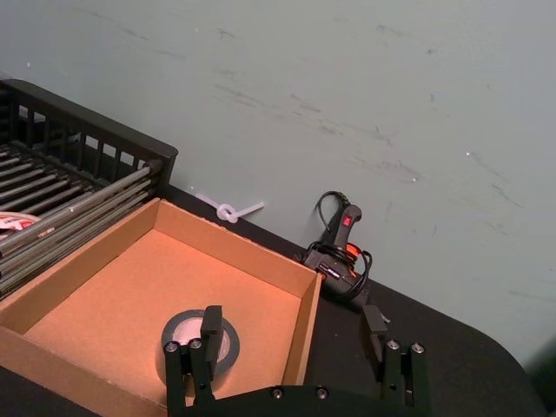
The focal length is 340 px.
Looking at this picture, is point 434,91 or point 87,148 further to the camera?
point 87,148

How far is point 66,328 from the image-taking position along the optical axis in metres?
0.25

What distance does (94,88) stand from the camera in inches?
18.73

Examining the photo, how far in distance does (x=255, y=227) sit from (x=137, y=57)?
27.2cm

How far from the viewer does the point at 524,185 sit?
0.38 meters

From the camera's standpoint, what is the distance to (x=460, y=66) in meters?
0.35

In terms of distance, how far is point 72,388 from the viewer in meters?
0.21

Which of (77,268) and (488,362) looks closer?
(77,268)

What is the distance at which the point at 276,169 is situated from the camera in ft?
1.46

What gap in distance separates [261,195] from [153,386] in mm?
277

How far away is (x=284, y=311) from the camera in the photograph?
35.7 centimetres

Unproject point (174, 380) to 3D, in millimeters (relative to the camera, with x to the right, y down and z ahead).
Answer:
(-44, 69, 140)

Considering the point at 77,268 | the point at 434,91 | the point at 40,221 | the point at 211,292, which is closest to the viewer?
the point at 40,221

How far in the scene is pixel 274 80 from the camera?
1.330 feet

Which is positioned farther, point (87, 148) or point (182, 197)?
point (182, 197)

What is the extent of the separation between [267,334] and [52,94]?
366 millimetres

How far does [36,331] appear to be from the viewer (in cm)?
24.4

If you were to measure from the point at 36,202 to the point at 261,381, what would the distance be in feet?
0.95

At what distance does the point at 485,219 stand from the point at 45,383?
1.459 ft

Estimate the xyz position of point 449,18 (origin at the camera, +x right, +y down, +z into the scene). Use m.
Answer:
(0.170, -0.196, 0.340)

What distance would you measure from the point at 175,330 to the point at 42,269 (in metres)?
0.11

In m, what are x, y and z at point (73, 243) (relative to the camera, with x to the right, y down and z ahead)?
(-0.166, 0.024, 0.273)

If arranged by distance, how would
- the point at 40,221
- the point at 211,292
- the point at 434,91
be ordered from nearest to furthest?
the point at 40,221 → the point at 211,292 → the point at 434,91
